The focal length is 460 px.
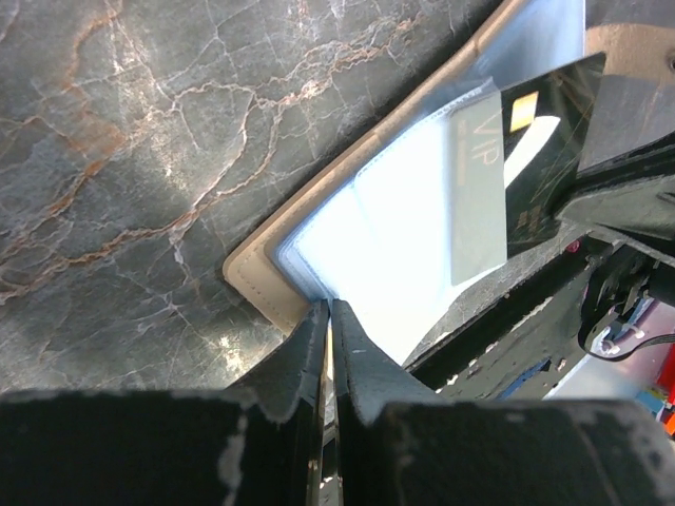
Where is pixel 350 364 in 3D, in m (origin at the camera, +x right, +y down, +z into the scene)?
(0.003, 0.022, 0.091)

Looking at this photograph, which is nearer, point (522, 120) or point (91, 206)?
point (91, 206)

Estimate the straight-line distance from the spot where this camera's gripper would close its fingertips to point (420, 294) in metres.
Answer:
0.044

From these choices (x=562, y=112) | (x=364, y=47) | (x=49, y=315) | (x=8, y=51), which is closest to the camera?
(x=8, y=51)

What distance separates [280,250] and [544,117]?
94mm

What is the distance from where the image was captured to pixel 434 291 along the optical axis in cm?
18.0

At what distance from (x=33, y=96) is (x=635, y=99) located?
0.277m

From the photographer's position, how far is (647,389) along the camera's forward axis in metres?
0.694

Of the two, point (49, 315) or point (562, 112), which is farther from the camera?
point (562, 112)

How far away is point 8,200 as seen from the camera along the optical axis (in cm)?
8.6

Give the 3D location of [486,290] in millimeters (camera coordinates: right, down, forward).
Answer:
(74, 19, 228)

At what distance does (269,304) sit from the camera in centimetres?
13.6

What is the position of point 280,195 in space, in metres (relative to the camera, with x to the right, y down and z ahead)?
(-0.016, -0.016, 0.126)

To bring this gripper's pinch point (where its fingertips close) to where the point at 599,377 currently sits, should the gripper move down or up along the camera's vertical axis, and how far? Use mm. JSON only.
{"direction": "down", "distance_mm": 108}

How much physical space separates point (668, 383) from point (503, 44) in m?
0.765

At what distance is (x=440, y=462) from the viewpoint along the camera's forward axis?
3.1cm

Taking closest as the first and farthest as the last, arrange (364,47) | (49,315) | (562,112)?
(49,315)
(364,47)
(562,112)

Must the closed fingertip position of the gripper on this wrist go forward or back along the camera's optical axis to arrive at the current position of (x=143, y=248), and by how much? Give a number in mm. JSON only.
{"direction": "back", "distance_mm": 42}

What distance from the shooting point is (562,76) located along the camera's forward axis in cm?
13.6

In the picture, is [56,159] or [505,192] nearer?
[56,159]

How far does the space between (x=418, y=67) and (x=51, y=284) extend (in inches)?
4.50

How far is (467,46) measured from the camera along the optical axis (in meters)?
0.144

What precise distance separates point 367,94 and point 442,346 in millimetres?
157

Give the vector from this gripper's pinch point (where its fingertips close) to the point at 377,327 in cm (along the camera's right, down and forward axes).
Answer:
(1.8, 0.8, 1.9)

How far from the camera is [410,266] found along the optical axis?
164mm

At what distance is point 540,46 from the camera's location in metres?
0.158

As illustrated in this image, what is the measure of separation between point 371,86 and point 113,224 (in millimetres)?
78
